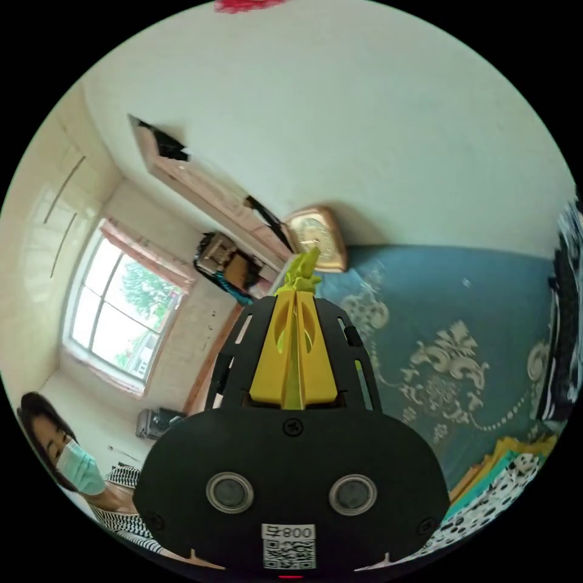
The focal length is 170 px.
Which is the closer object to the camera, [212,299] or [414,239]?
[414,239]

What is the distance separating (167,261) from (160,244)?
45.6 centimetres

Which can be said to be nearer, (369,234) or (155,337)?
(369,234)

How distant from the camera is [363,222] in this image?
0.881 metres

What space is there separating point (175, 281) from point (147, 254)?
2.862 feet

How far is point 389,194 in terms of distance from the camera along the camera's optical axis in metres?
0.623

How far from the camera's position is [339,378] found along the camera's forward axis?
65mm

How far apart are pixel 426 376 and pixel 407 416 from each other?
0.505 feet

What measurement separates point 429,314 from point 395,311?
15.5 cm

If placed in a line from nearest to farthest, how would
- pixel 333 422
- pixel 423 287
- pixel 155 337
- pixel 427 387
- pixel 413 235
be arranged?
pixel 333 422 → pixel 427 387 → pixel 423 287 → pixel 413 235 → pixel 155 337

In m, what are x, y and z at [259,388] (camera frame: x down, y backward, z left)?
(0.036, -0.061, 0.014)

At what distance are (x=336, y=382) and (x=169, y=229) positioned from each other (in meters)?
4.318

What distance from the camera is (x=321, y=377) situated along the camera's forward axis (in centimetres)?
6.6

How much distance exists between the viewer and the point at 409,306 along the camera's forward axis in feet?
2.043

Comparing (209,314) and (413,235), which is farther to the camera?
(209,314)

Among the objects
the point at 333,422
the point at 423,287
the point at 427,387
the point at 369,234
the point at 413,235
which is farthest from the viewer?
the point at 369,234

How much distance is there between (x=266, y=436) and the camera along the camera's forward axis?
42 mm

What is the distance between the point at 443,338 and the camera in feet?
1.491

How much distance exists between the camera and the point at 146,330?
3.021 m

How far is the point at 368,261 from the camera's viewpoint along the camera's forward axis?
95.0cm

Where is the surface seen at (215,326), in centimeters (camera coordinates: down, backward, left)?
(69.7, -379.1, 185.8)

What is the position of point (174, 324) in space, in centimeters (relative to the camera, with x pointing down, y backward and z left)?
(61.1, -323.4, 265.8)

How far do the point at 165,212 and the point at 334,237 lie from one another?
3.999 m
